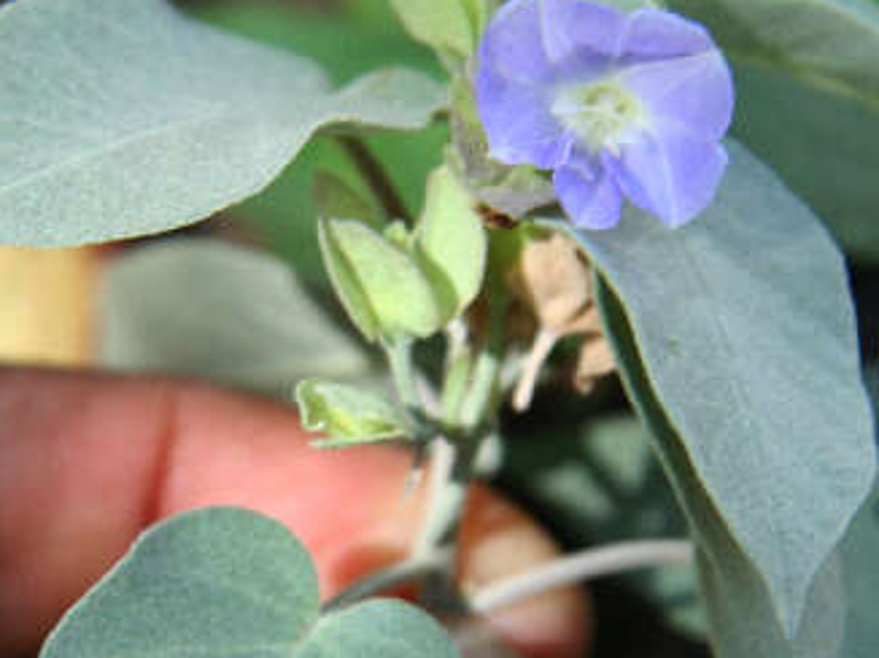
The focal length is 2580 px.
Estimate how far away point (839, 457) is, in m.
0.187
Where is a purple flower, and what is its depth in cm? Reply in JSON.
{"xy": [605, 106], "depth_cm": 19.2}
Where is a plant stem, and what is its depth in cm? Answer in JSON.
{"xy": [581, 570], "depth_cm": 24.2}
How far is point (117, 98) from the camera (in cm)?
19.5
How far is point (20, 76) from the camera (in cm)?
19.1
